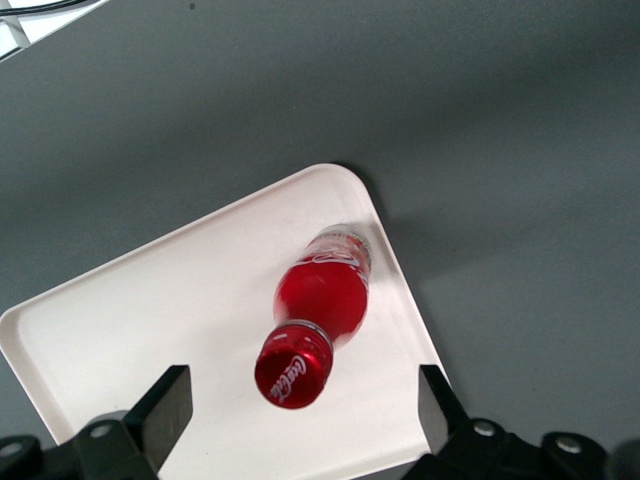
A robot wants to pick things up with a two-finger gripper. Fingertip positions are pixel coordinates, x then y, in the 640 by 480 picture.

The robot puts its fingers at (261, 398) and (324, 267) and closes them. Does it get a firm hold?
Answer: Yes

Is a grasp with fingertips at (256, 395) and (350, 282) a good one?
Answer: Yes

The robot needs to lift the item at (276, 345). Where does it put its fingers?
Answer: [[248, 322], [356, 363]]

